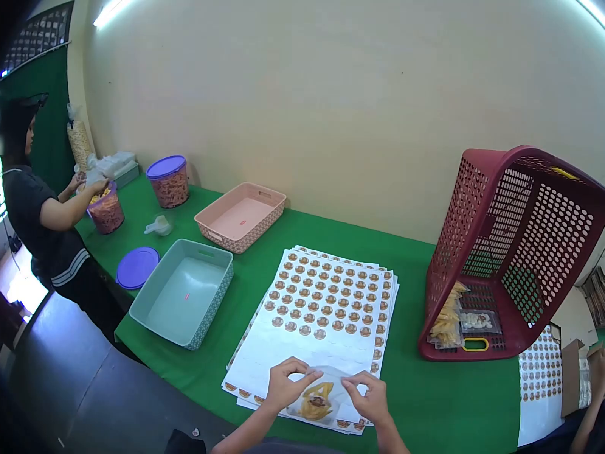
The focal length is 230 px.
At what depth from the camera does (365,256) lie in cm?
76.6

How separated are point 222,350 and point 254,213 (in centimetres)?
56.1

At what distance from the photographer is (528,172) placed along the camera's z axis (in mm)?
432

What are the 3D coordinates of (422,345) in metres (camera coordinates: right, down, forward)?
(0.298, 0.307, 0.475)

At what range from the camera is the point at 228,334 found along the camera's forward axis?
21.64 inches

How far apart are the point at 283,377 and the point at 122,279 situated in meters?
0.710

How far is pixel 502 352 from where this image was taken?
0.421 metres

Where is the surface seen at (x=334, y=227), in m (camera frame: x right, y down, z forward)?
(0.120, 0.000, 0.870)

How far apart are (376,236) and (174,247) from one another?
27.59 inches

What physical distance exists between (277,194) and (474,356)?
911 mm

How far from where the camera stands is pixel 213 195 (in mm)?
1075

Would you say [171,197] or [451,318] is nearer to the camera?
[451,318]

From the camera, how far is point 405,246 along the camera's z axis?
0.745 m

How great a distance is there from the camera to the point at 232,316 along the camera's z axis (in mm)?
593

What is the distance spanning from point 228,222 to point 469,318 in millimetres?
895

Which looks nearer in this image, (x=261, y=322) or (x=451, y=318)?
(x=451, y=318)

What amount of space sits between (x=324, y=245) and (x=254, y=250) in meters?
0.245

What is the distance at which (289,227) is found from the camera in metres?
0.871

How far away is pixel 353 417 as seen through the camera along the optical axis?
37.4 cm

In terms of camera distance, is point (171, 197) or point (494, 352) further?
point (171, 197)

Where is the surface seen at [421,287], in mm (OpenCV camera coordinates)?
(374, 198, 652)
